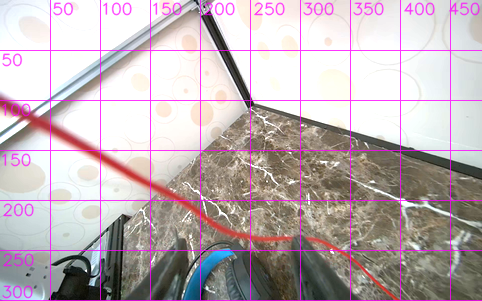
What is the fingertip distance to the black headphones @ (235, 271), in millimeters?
approx. 215 mm
